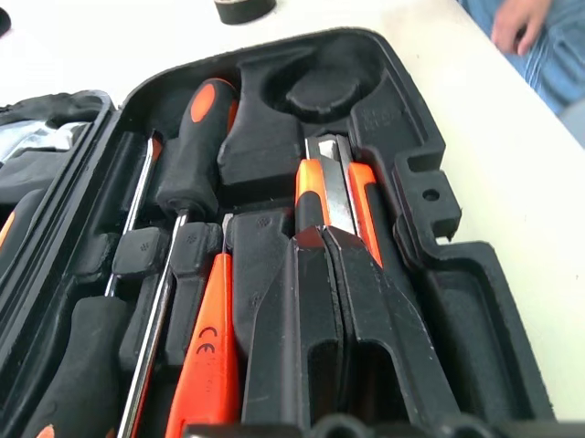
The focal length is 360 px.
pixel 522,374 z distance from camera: 75 mm
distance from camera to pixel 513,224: 121 mm
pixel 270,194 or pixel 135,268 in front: pixel 135,268
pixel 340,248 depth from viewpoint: 82 mm
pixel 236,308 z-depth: 106 mm
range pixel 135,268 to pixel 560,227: 144 mm
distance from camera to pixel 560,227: 117 mm
